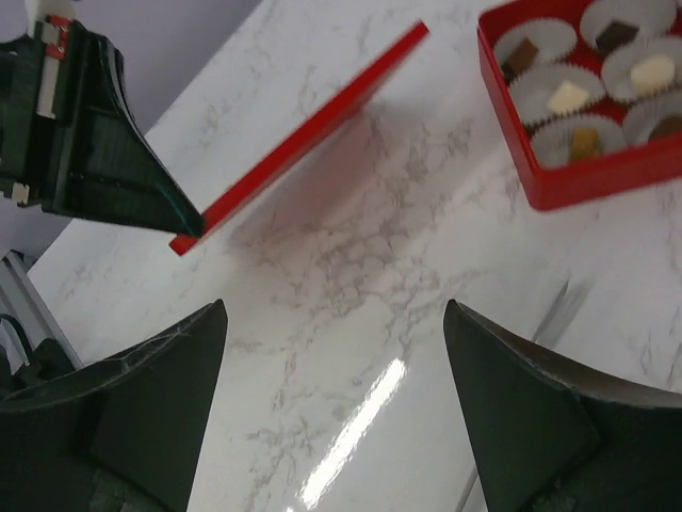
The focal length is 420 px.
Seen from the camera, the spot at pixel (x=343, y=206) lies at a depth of 0.45 m.
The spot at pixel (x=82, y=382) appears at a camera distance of 0.08 m.
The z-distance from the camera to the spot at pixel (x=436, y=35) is 0.50 m.
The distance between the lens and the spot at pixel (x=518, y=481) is 0.09 m.
